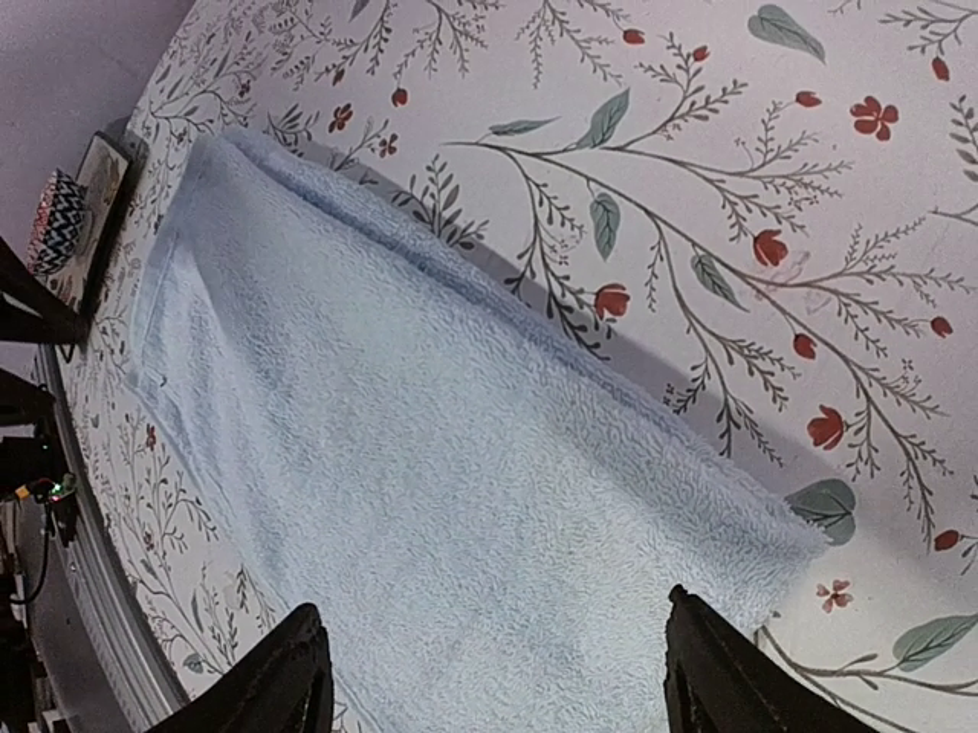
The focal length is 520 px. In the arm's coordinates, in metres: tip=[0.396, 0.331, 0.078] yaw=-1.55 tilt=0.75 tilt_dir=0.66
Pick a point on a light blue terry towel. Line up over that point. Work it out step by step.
Light blue terry towel: pixel (433, 472)
Spot straight below the gripper: (596, 561)
Error right in the image ≈ -0.056 m
Error up in the image ≈ 0.026 m
Image right, in the arm's axes = (cos(yaw), sin(yaw)) = (cos(-1.55), sin(-1.55)) = (0.021, -1.000)
Image up, in the arm's axes = (-sin(yaw), cos(yaw)) = (1.000, 0.021)
Move = error right · image right + error up · image up = -0.056 · (0.021, -1.000) + 0.026 · (1.000, 0.021) = (0.025, 0.057) m
New position = tip + move = (0.396, 0.331) + (0.025, 0.057) = (0.421, 0.388) m
Distance to move = √(0.025² + 0.057²) = 0.062 m
Lined up before moving (within 0.02 m)? 0.062 ≥ 0.02, so no
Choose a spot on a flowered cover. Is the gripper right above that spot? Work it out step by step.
Flowered cover: pixel (725, 190)
Spot straight below the gripper: (596, 561)
Error right in the image ≈ 0.046 m
Error up in the image ≈ 0.111 m
Image right, in the arm's axes = (cos(yaw), sin(yaw)) = (cos(-1.55), sin(-1.55)) = (0.021, -1.000)
Image up, in the arm's axes = (-sin(yaw), cos(yaw)) = (1.000, 0.021)
Move = error right · image right + error up · image up = 0.046 · (0.021, -1.000) + 0.111 · (1.000, 0.021) = (0.112, -0.044) m
New position = tip + move = (0.396, 0.331) + (0.112, -0.044) = (0.508, 0.287) m
Distance to move = √(0.112² + (-0.044)²) = 0.120 m
Lined up (within 0.02 m)? 0.120 ≥ 0.02, so no
